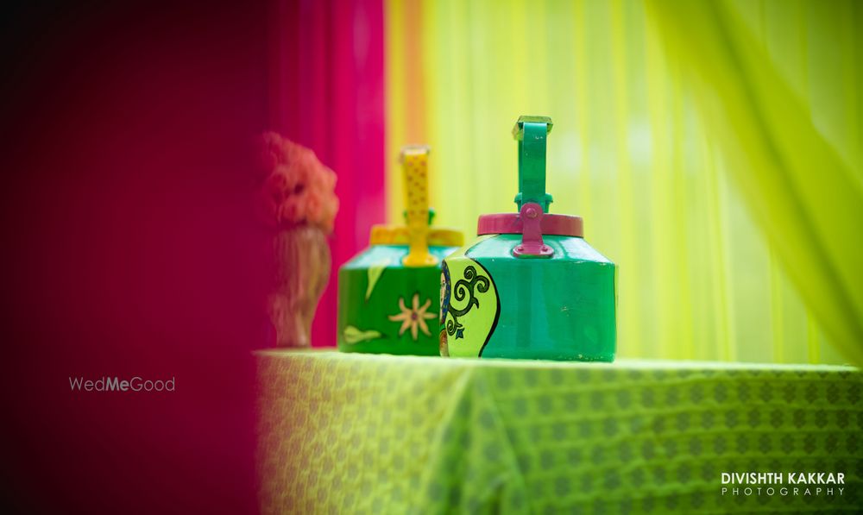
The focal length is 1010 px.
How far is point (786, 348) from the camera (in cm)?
101.4
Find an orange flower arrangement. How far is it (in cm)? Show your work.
Pixel: (294, 185)
Edge pixels: (263, 134), (326, 232)
Apparent size = √((326 - 263)² + (232 - 134)²) = 117 px
Real size ≈ 12.0 cm
Distance from the camera = focal length · real size / apparent size = 1010 · 12.0 / 117 = 103.6 cm
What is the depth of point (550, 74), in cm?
114.9
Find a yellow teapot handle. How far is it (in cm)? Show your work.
Pixel: (417, 205)
Edge pixels: (414, 147), (419, 266)
Apparent size = √((419 - 414)² + (266 - 147)²) = 119 px
Real size ≈ 10.5 cm
Distance from the camera = focal length · real size / apparent size = 1010 · 10.5 / 119 = 89.1 cm
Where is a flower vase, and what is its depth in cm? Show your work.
Pixel: (297, 282)
Edge pixels: (289, 346), (305, 224)
Apparent size = √((305 - 289)² + (346 - 224)²) = 123 px
Real size ≈ 12.6 cm
Distance from the camera = focal length · real size / apparent size = 1010 · 12.6 / 123 = 103.5 cm
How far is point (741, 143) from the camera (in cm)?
90.0
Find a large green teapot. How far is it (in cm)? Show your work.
Pixel: (529, 277)
Edge pixels: (527, 356), (532, 116)
Apparent size = √((532 - 527)² + (356 - 116)²) = 240 px
Real size ≈ 17.3 cm
Distance from the camera = focal length · real size / apparent size = 1010 · 17.3 / 240 = 72.8 cm
